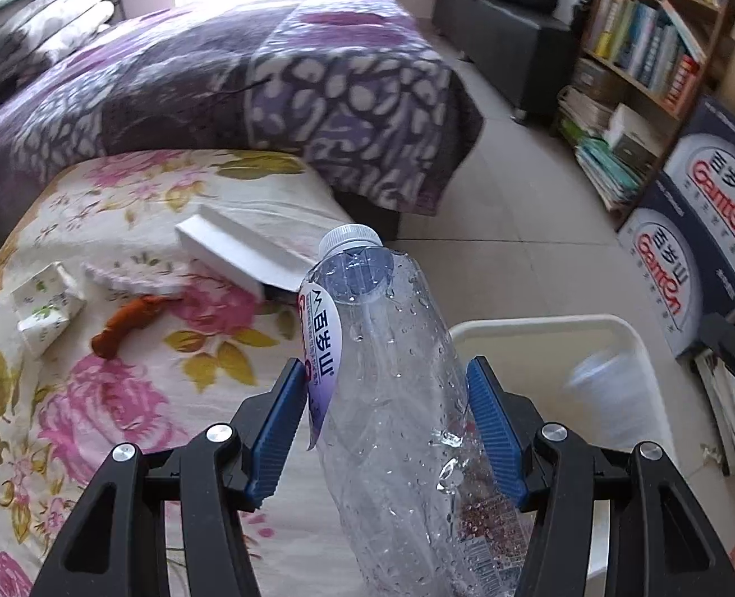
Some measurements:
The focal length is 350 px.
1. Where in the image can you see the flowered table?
(114, 414)
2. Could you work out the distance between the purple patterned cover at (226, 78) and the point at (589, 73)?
39.3 in
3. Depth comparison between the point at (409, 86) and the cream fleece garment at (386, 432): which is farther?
not in the image
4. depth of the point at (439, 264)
25.6 in
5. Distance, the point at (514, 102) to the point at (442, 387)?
48.6 in
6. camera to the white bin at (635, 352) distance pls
10.3 in
